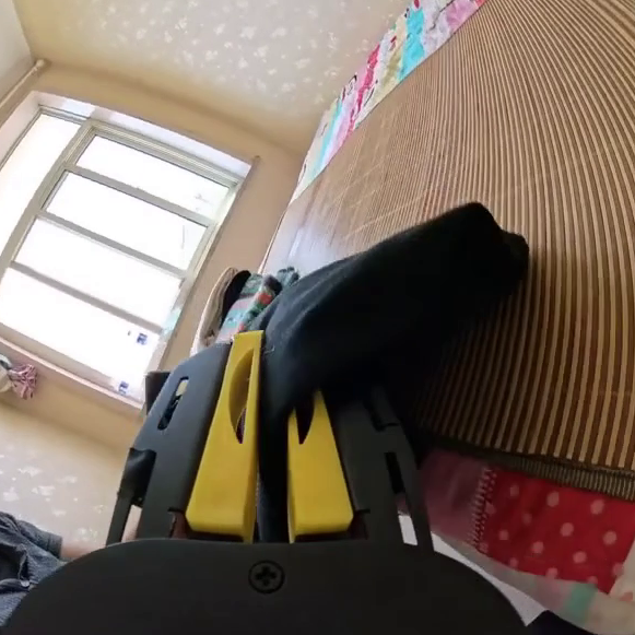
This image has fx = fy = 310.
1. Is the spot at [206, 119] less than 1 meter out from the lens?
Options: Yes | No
No
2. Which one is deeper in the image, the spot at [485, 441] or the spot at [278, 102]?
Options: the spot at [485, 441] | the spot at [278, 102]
the spot at [278, 102]
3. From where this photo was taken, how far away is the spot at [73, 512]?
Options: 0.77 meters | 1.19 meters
0.77 meters
